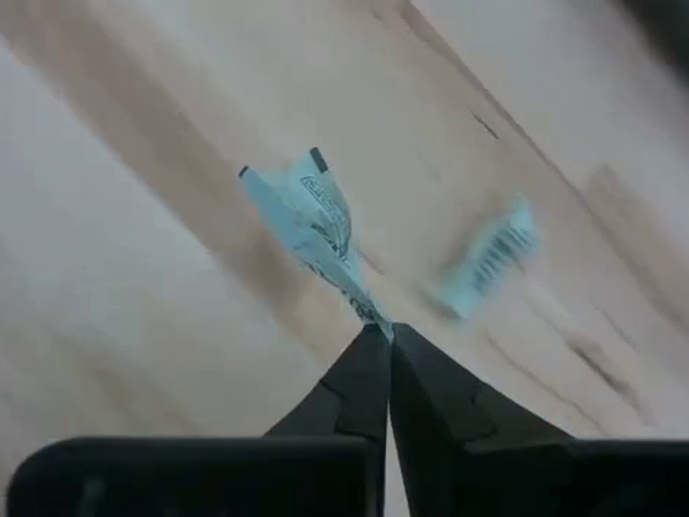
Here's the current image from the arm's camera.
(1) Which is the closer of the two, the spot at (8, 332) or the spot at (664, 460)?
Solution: spot at (664, 460)
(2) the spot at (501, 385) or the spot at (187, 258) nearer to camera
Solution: spot at (187, 258)
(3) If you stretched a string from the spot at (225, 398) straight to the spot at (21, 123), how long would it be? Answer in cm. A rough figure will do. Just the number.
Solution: 11
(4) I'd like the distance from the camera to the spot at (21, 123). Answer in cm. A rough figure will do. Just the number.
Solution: 15
